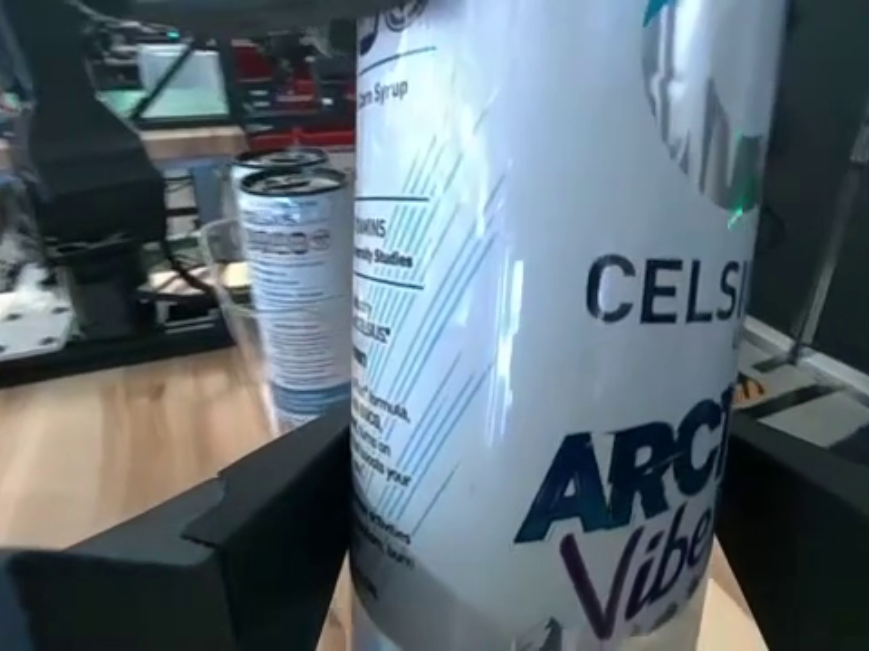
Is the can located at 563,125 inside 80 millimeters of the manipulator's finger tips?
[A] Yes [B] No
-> [A]
